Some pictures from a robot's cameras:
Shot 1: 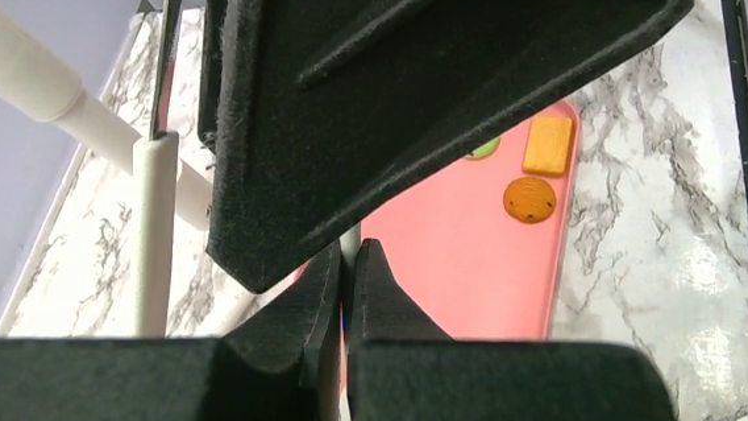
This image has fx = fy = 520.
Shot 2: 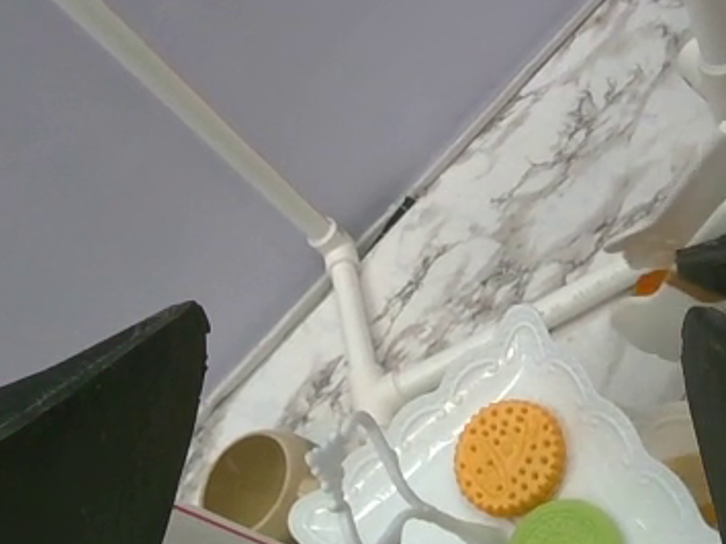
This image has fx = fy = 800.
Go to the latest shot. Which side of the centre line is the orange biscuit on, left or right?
Right
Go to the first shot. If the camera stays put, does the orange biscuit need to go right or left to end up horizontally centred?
Left
